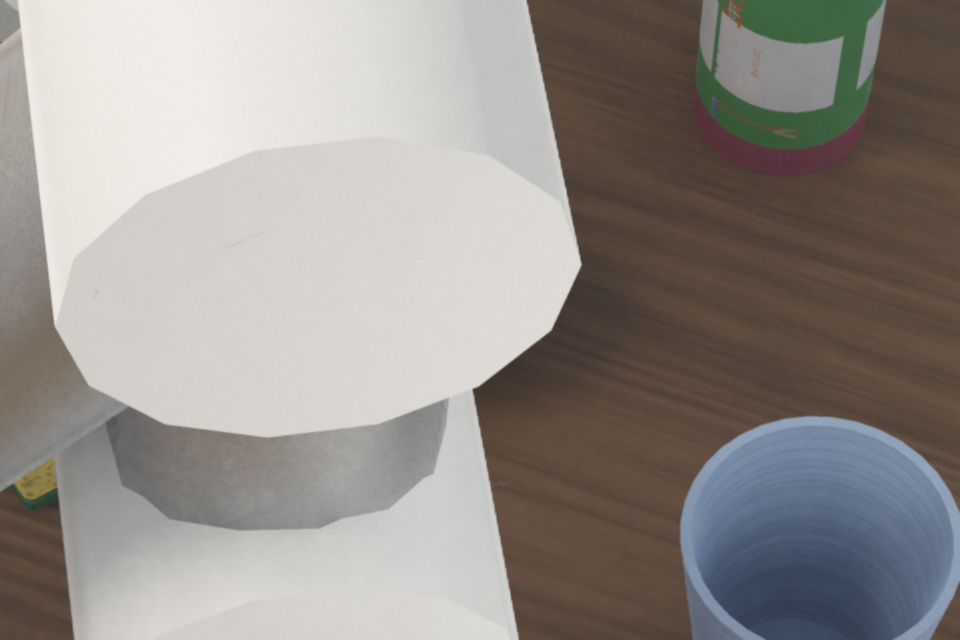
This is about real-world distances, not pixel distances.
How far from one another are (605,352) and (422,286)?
16.22 inches

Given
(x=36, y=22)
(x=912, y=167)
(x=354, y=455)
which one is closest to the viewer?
(x=36, y=22)

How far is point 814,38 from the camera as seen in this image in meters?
1.117

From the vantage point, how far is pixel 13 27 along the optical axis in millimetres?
1181

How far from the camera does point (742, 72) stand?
113.9 centimetres

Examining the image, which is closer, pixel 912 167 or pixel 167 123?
pixel 167 123

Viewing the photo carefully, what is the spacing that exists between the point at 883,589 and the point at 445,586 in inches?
9.62

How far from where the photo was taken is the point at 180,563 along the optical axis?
840mm

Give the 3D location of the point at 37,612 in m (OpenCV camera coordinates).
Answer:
(-0.131, 0.086, 1.087)

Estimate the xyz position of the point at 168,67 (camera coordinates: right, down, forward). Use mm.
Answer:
(-59, -48, 702)

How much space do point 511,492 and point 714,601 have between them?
13.9cm

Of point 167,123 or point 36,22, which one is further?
point 36,22

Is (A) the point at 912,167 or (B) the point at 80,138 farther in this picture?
(A) the point at 912,167

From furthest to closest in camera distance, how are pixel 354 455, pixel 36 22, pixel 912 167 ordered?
pixel 912 167 → pixel 354 455 → pixel 36 22

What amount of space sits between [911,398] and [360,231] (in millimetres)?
450

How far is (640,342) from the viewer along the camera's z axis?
114.2 cm

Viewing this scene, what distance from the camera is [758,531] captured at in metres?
1.048

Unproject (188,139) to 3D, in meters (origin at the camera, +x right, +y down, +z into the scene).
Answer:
(-0.055, -0.034, 0.692)

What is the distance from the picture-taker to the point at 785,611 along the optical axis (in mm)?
1082

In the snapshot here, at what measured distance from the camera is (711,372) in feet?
3.727

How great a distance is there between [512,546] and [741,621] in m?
0.074

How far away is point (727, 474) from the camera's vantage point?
3.334ft

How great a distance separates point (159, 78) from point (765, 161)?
494mm
